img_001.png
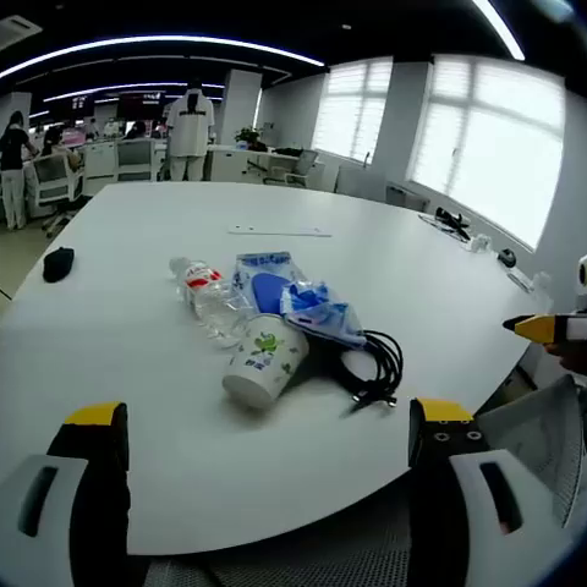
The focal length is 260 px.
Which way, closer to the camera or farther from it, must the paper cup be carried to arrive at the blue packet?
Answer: Farther
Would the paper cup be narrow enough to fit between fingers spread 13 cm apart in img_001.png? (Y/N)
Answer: Y
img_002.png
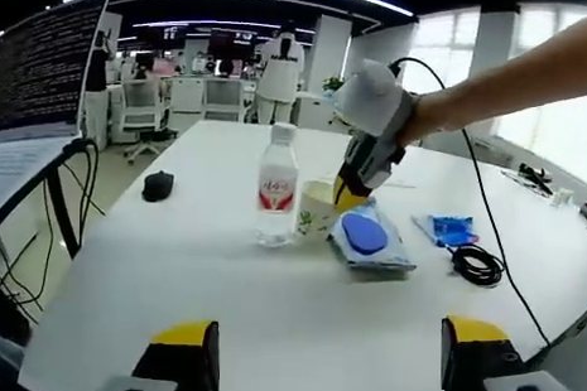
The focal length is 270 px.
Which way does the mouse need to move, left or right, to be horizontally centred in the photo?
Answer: Right
